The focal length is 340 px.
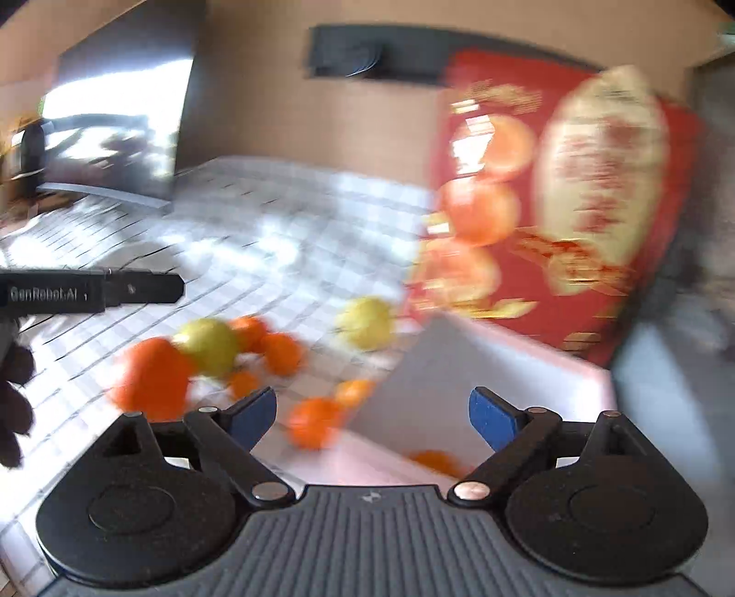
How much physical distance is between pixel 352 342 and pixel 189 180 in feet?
1.459

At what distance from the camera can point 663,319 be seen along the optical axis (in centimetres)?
29.4

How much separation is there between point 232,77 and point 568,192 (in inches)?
21.79

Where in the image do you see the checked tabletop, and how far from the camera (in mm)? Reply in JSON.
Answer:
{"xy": [285, 239], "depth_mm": 464}

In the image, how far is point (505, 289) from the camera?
0.328 metres

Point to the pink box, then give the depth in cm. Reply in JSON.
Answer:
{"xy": [464, 367], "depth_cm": 35.9}

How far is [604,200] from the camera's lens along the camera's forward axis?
250 mm

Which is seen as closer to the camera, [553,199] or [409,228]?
[553,199]

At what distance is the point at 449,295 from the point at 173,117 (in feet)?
1.502

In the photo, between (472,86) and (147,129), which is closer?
(472,86)

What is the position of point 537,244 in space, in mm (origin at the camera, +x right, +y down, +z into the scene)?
(159, -62, 298)

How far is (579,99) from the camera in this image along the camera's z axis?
0.238 meters

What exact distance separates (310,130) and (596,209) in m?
0.402

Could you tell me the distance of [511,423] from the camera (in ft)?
0.314

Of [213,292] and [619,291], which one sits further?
[213,292]

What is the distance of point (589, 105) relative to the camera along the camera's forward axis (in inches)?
9.21

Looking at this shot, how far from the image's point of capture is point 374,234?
48.4 centimetres

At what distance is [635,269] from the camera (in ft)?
0.838

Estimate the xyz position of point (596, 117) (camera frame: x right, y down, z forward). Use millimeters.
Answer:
(211, -181, 233)
